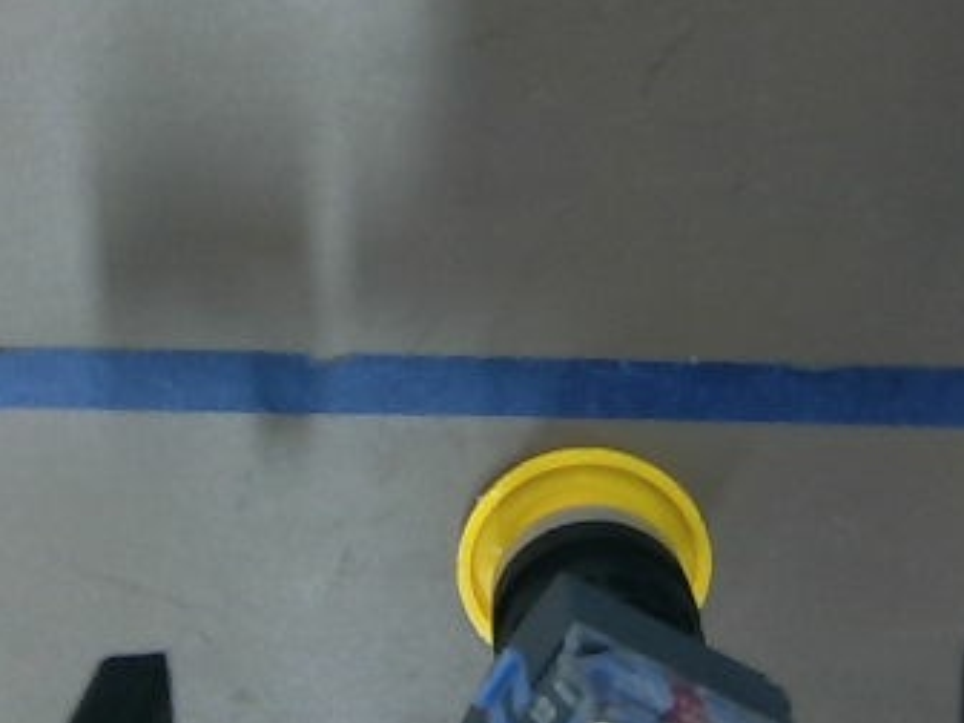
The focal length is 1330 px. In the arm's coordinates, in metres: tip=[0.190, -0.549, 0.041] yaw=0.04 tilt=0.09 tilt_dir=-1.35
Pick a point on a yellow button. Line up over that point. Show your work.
Yellow button: at (609, 658)
Spot straight below the gripper: (558, 677)
Gap right in the picture ≈ 0.005 m
Gap up in the picture ≈ 0.007 m
Picture right, in the arm's axes = (cos(yaw), sin(yaw)) = (cos(0.04), sin(0.04)) = (0.999, 0.040)
Picture up, in the arm's axes = (-sin(yaw), cos(yaw)) = (-0.040, 0.999)
Move = gap right * picture right + gap up * picture up = 0.005 * (0.999, 0.040) + 0.007 * (-0.040, 0.999) = (0.005, 0.007) m
New position = tip + move = (0.190, -0.549) + (0.005, 0.007) = (0.195, -0.542) m
Length of the move = sqrt(0.005^2 + 0.007^2) = 0.009 m
Lined up before moving (within 0.02 m)? 0.009 < 0.02, so yes
